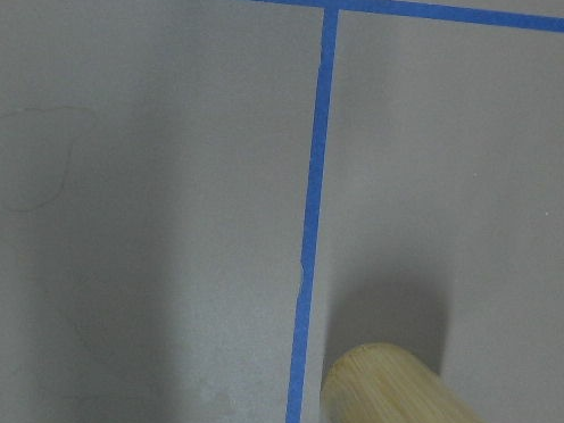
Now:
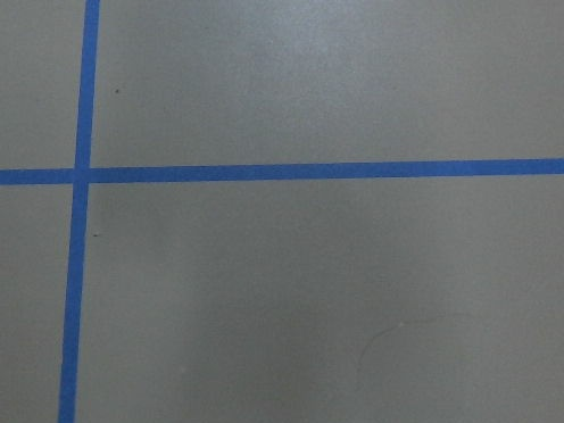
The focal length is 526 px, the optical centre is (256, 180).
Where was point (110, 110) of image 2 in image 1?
out of view
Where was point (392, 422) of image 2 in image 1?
[3, 192]
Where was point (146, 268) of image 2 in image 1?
out of view
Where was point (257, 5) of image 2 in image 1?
out of view
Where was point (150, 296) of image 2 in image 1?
out of view
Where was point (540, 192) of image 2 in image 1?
[169, 9]
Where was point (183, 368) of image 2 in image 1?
out of view
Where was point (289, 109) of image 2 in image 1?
out of view
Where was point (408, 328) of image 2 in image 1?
[29, 115]
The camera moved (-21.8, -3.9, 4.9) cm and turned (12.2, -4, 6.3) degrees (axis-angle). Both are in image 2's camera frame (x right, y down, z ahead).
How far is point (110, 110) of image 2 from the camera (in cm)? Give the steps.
Match in image 1: out of view, so can't triangulate
Estimated depth: about 34.8 cm
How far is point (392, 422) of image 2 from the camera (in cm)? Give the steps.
Match in image 1: (3, 192)
Lens distortion: small
Without the rotation = (3, 192) rotated by (-12.2, 4, -6.3) degrees = (48, 330)
Parallax in x = 48 - 392 = -344 px
Pixels from centre = 48 - 256 = -208 px
Depth = (focal length * move right - pixels from centre * move ahead) / parallax = (526 * (-21.8) - (-208) * 4.9) / (-344) = (-11466.8 - (-1019.2)) / (-344) = -10447.6 / (-344) = 30.4 cm
